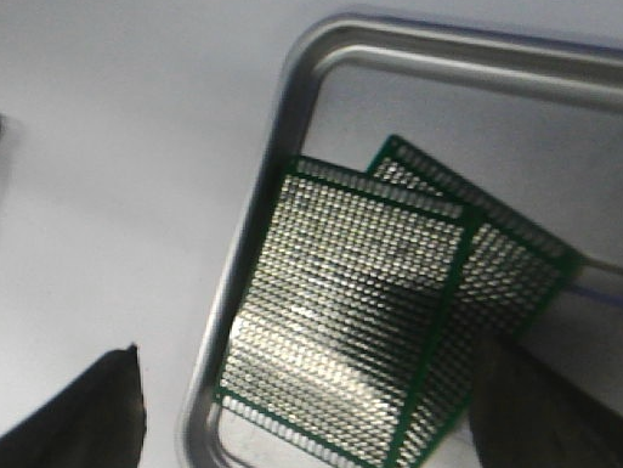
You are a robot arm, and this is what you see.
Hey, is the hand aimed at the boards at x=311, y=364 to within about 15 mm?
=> No
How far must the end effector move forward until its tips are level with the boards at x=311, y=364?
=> 5 cm
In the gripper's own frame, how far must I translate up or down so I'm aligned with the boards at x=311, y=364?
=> Down 3 cm
